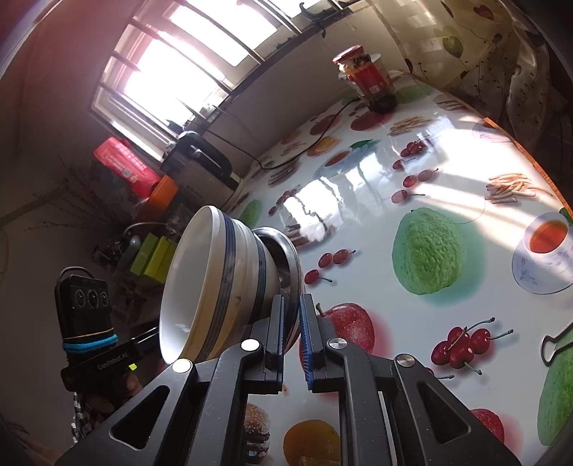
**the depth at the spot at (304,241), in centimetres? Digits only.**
29.9

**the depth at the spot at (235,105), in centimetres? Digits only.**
57.6

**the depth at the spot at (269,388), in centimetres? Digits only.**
6.5

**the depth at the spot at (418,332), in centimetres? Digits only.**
13.9

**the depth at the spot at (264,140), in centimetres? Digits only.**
66.4

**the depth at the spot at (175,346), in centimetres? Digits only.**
13.3

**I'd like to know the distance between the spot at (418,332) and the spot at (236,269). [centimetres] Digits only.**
14.5

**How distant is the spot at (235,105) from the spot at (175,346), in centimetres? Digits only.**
67.5

